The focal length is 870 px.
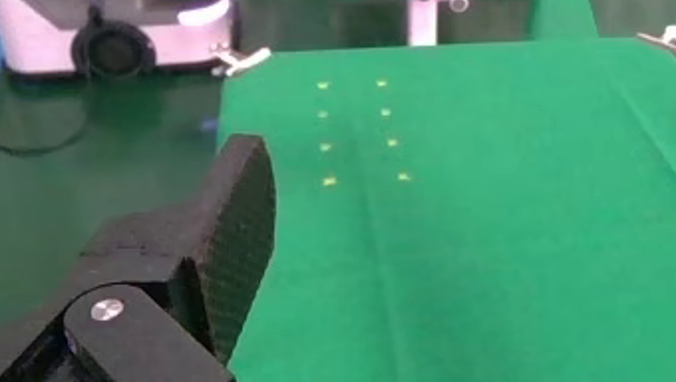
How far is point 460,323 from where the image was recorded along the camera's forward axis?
72.4 centimetres

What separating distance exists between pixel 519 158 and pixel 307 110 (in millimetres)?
250

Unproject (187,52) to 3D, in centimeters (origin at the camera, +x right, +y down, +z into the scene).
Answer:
(-34.4, -33.0, 211.7)

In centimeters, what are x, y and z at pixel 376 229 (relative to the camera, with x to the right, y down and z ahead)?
(3.9, 3.5, 82.1)

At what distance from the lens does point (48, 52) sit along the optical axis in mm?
2084

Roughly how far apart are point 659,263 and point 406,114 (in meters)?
0.340

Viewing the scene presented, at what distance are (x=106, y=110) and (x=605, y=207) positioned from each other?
1.434 meters

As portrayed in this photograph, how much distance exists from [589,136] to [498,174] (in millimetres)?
121

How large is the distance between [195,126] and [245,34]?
43.6 cm

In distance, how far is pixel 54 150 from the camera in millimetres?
1919

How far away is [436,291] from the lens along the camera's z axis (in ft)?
2.470

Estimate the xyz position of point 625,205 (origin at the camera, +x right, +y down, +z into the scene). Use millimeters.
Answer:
(280, 16, 817)

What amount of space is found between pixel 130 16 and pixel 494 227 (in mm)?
1442

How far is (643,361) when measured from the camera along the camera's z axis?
67.1cm

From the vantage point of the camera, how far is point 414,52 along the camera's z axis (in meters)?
1.079

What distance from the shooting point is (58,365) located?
110 millimetres

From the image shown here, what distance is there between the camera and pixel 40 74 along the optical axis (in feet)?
7.046

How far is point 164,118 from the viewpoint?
1984 mm
